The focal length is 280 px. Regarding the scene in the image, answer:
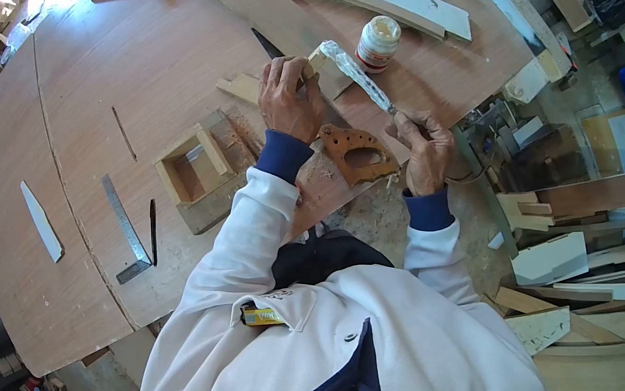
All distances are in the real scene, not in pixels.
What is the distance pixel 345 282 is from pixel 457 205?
135.6 cm

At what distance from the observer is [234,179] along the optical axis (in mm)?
528

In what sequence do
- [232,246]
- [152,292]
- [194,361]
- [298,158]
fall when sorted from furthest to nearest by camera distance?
[152,292]
[298,158]
[232,246]
[194,361]

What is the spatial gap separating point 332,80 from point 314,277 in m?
0.41

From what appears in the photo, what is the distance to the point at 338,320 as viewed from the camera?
279mm

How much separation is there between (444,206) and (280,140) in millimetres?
240

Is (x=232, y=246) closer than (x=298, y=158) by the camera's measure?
Yes

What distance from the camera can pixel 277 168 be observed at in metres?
0.36

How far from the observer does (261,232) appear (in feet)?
1.16

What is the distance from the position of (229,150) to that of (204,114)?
12.7 centimetres

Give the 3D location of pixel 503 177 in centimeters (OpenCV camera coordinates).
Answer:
(116.4, -9.5, 141.4)

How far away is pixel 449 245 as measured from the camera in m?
0.34

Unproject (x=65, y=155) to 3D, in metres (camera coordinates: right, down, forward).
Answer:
(-0.687, -0.107, 0.556)

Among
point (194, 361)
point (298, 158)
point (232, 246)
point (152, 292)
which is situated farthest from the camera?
point (152, 292)

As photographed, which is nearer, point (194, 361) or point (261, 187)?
point (194, 361)

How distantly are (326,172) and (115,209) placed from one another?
19.92 inches

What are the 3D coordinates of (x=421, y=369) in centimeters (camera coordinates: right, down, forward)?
(9.0, 13.7, 17.9)

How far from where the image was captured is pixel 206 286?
0.33 m

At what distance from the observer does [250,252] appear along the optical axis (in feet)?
1.13

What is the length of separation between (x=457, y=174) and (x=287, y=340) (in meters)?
1.43

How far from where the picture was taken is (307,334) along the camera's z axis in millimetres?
255

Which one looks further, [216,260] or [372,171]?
[372,171]

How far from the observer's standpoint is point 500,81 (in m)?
0.62
